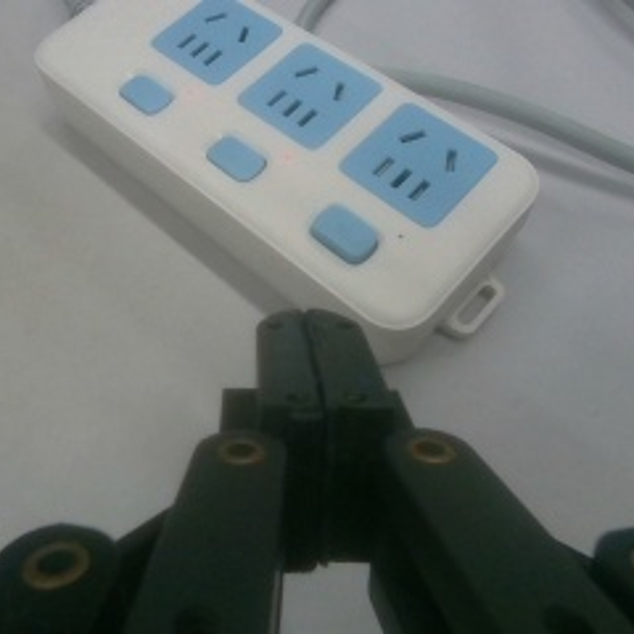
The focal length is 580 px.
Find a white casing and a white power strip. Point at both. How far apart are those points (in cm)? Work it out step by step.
White casing: at (408, 286), depth ≈ 15.1 cm
White power strip: at (360, 196), depth ≈ 16.4 cm
Difference across the image ≈ 2.8 cm
Depth difference = 16.4 - 15.1 = 1.3 cm
Straight-line distance = sqrt(difference across the image^2 + depth difference^2) = sqrt(2.8^2 + 1.3^2) = 3.1 cm
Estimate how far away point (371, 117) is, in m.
0.17
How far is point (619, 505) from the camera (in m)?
0.15
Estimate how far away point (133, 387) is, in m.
0.18
